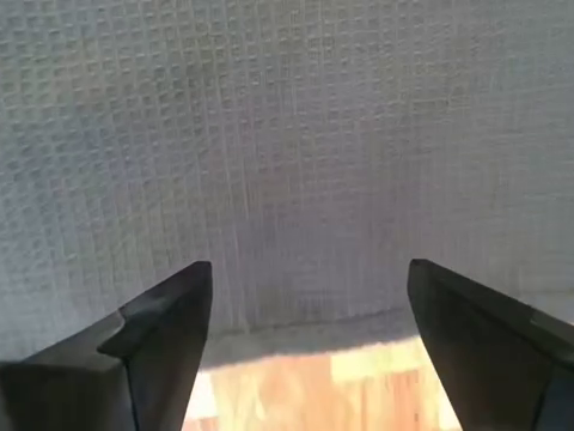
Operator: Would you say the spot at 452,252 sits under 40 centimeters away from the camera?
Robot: Yes
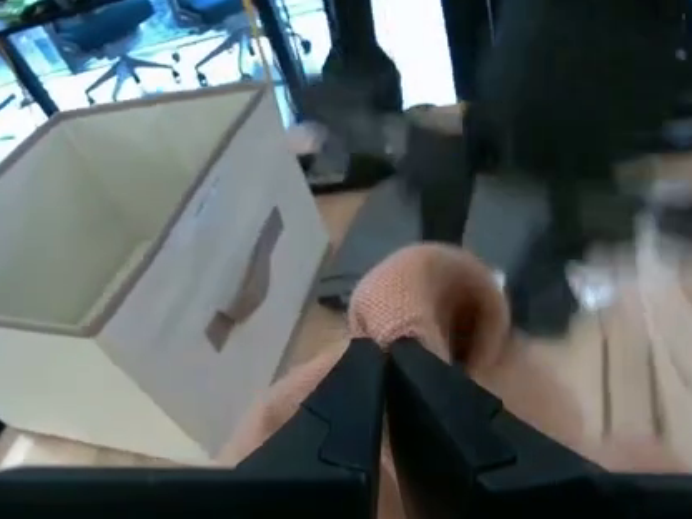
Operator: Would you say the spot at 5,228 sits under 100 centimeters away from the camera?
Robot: Yes
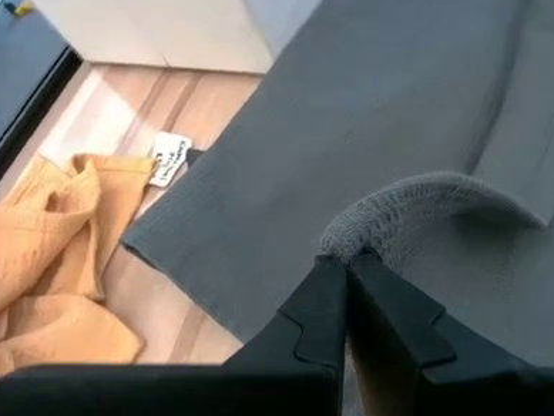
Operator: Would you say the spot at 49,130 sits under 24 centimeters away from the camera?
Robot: No
